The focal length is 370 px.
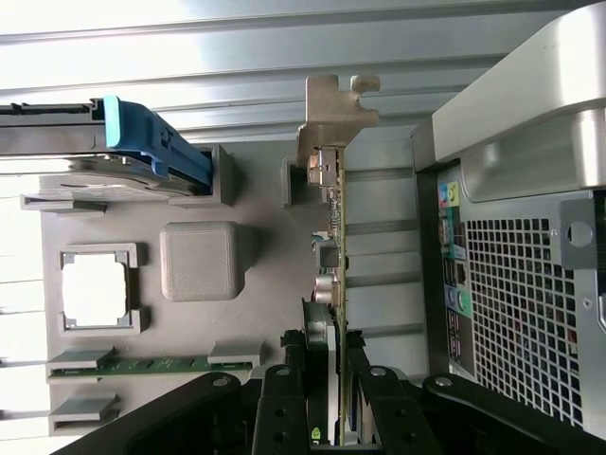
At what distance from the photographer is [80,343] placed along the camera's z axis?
27.3 cm

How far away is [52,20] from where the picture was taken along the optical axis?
0.278 metres

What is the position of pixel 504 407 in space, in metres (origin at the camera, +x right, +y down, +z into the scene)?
(0.048, 0.041, 0.087)

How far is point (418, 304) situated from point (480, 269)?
0.079 m

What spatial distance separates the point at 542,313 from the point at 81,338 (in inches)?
11.55

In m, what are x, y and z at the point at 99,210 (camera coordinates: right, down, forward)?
(-0.145, -0.015, 0.266)

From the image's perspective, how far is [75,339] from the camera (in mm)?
273

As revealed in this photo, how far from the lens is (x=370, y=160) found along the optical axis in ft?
0.922

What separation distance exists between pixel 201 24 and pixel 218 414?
0.919 ft

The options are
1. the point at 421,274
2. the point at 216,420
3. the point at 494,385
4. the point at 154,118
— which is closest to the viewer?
the point at 216,420

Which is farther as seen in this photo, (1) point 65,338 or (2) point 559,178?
(1) point 65,338

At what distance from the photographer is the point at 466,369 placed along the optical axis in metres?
0.240

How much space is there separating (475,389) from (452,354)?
0.600 feet

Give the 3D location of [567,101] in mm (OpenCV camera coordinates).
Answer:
(87, -42, 120)

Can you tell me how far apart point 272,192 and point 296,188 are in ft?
0.068

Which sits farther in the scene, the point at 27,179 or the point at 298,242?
the point at 298,242

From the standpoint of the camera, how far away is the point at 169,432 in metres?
0.081

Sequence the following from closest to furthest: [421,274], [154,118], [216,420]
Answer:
[216,420] < [154,118] < [421,274]

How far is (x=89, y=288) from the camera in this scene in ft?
0.848

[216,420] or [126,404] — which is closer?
[216,420]

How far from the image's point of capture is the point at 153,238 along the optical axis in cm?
27.5

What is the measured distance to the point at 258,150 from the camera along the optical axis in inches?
10.84

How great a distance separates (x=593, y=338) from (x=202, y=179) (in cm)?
19.7
